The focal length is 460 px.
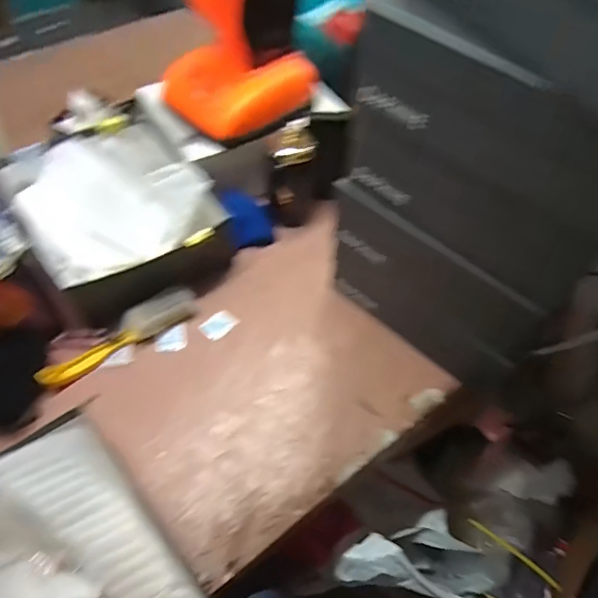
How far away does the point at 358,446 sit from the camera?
1.907ft

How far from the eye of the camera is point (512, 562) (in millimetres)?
786

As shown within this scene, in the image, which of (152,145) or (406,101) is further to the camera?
(152,145)

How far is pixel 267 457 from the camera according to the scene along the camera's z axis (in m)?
0.57

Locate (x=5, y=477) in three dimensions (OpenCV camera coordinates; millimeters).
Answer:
(-301, 184, 451)

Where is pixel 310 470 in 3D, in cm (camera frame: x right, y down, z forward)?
(1.4, 21.9, 55.4)

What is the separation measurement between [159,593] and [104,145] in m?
0.69

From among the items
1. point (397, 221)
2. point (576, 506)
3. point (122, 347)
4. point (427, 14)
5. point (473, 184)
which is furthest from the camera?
point (576, 506)

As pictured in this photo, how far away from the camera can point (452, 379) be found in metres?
0.65

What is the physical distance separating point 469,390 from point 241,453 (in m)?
0.35

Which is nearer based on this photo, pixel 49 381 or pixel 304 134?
pixel 49 381

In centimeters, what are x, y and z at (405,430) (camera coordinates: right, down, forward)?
(14.4, 17.9, 60.0)

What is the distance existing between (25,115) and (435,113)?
0.99m

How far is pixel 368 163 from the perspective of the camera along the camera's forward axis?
0.57 meters

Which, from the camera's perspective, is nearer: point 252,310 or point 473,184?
point 473,184

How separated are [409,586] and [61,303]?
24.44 inches

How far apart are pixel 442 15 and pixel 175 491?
55.6cm

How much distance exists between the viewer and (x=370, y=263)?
0.65 metres

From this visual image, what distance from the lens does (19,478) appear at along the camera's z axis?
1.473 feet

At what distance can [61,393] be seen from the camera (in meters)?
0.62

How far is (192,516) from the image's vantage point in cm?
51.3

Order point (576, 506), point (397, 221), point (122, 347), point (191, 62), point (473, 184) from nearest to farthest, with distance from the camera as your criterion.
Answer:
point (473, 184)
point (397, 221)
point (122, 347)
point (191, 62)
point (576, 506)

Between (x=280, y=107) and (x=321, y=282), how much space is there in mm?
298
